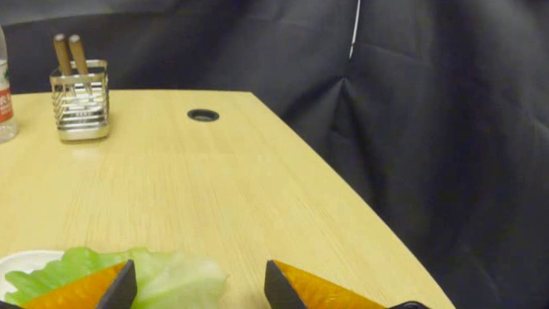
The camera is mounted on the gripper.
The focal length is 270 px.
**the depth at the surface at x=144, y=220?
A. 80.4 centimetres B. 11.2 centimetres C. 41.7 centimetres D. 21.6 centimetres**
D

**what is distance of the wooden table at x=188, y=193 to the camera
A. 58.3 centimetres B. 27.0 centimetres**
B

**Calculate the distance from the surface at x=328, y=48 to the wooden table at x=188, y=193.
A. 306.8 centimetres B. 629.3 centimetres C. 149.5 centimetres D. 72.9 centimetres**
D

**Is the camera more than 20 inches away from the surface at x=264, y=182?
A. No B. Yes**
A

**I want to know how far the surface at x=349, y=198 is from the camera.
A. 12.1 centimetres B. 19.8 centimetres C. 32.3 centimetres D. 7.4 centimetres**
C

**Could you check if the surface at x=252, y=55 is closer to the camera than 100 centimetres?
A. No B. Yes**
B

